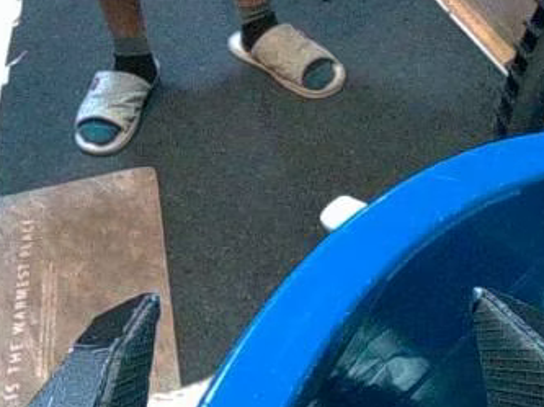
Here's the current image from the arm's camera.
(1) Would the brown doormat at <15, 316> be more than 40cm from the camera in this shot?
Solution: Yep.
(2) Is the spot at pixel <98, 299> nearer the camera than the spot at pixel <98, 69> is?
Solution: Yep.
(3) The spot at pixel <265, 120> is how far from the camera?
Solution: Its depth is about 111.6cm.
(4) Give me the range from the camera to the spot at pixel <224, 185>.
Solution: The spot at pixel <224, 185> sits about 100.6cm away.
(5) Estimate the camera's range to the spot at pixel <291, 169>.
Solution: Close to 102.0cm.
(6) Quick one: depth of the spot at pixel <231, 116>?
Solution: Close to 113.1cm.
